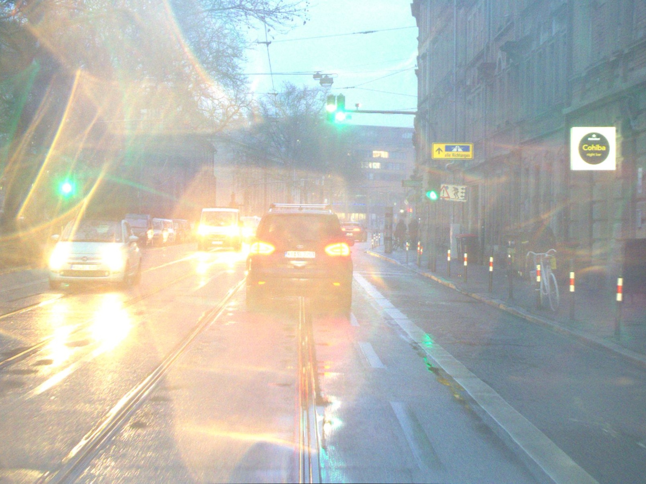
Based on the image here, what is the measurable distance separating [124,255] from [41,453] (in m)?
20.1

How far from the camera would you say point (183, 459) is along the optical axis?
8.84 m

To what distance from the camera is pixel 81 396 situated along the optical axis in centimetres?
1177

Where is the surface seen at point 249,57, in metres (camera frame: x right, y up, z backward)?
(-3.49, 8.66, -65.30)

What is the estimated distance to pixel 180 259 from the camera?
29.0 m

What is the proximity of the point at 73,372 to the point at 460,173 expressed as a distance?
38.2 m

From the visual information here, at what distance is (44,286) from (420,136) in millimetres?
19296

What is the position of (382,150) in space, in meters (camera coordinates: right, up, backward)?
(1.93, 2.97, -45.29)

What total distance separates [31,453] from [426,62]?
3720cm

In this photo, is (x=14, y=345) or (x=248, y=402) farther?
(x=14, y=345)

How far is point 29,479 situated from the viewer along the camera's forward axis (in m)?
8.08

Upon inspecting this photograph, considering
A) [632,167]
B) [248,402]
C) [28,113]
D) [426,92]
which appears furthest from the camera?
[426,92]

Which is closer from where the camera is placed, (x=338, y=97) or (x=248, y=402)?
(x=248, y=402)

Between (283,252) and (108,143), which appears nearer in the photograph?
(283,252)

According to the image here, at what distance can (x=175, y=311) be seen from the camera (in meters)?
22.3

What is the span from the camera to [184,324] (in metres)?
20.0

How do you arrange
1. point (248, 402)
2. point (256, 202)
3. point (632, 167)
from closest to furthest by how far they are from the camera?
point (248, 402) < point (256, 202) < point (632, 167)

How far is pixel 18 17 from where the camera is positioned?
36478mm

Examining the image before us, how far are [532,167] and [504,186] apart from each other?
5259 mm

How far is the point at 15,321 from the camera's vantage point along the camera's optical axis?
19.6 m

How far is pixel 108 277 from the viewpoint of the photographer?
28.8 m

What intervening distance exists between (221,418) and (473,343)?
35.0 metres

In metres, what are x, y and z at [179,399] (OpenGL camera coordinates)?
(-1.24, -1.35, -11.95)
